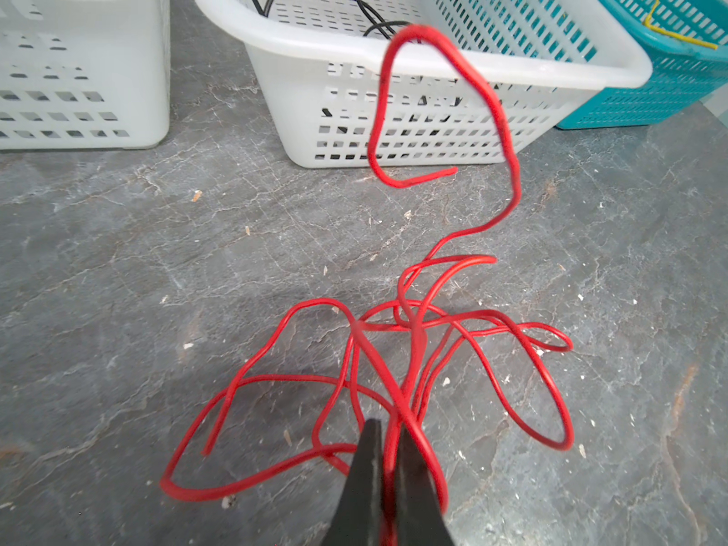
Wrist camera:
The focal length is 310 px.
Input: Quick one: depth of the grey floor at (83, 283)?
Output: 0.164m
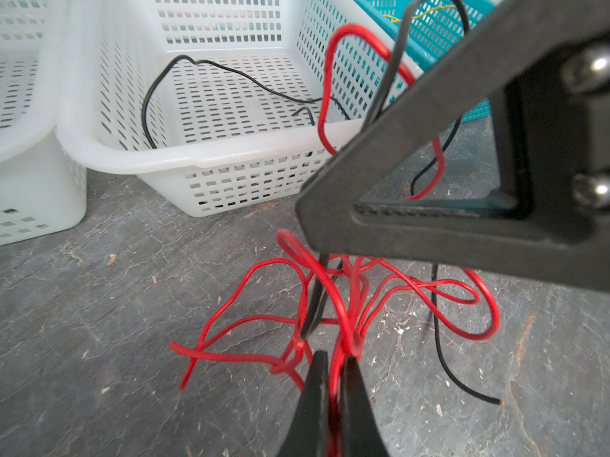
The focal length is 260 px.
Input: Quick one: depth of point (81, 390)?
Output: 0.177m
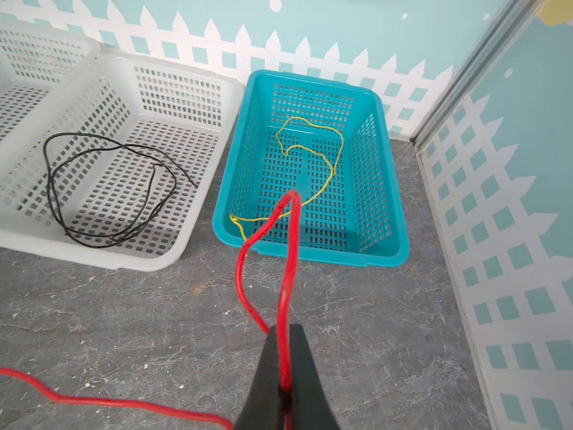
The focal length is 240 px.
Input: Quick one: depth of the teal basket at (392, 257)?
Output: 0.320m
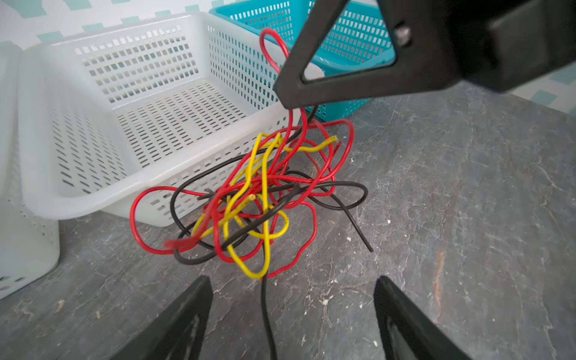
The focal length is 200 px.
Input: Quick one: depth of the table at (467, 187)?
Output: 0.263m
